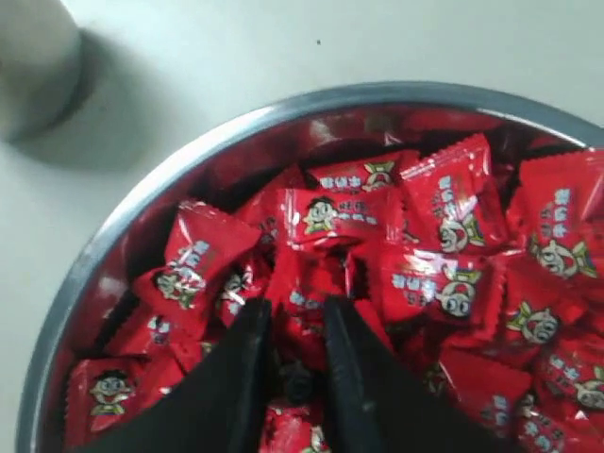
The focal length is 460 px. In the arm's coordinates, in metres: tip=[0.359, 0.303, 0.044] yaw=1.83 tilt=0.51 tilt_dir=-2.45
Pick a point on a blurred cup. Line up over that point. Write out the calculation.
Blurred cup: pixel (32, 56)
Going straight down, the gripper lands at: (314, 318)
Offset right in the image: about -0.099 m
Offset up in the image: about 0.087 m
Image right, in the arm's axes = (cos(yaw), sin(yaw)) = (cos(1.83), sin(1.83)) = (-0.256, 0.967)
Image up, in the arm's axes = (-sin(yaw), cos(yaw)) = (-0.967, -0.256)
Move = offset right * image right + offset up * image up = -0.099 * (-0.256, 0.967) + 0.087 * (-0.967, -0.256) = (-0.059, -0.118) m
Target = tip + move = (0.359, 0.303) + (-0.059, -0.118) = (0.300, 0.185) m
Length of the move = sqrt((-0.059)^2 + (-0.118)^2) = 0.132 m
Lined up to begin with (within 0.02 m)? 0.132 >= 0.02, so no
